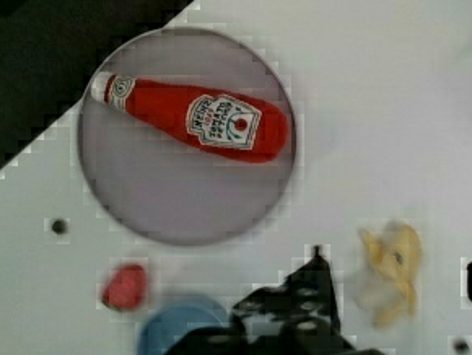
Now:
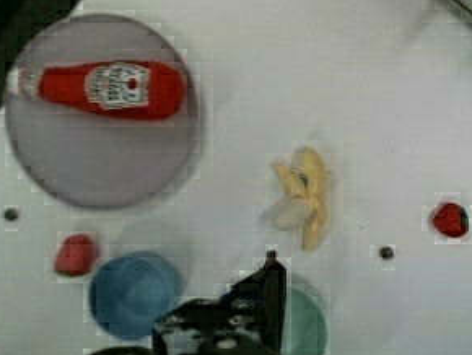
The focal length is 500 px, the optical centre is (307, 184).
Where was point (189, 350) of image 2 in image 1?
on the gripper
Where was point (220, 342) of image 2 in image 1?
on the gripper
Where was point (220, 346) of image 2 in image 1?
on the gripper
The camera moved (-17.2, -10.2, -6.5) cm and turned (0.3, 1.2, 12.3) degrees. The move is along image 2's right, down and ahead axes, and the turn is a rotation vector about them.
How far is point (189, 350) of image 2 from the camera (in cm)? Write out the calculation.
Match in image 1: it moves with the camera, so can't triangulate
Depth by eye ≈ 10.6 cm
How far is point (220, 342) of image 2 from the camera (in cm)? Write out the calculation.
Match in image 1: it moves with the camera, so can't triangulate
Depth by eye ≈ 10.2 cm
